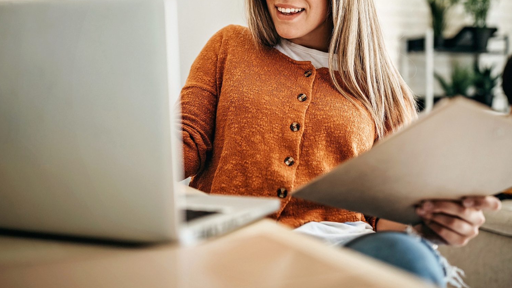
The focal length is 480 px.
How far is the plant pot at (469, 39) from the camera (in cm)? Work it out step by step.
Edge pixels: (441, 47), (497, 29)
Actual size ~ 42.8 cm
Size in the image = sqrt((497 - 441)**2 + (47 - 29)**2) = 59 px
Depth = focal length * actual size / size in the image = 480 * 42.8 / 59 = 348.2 cm
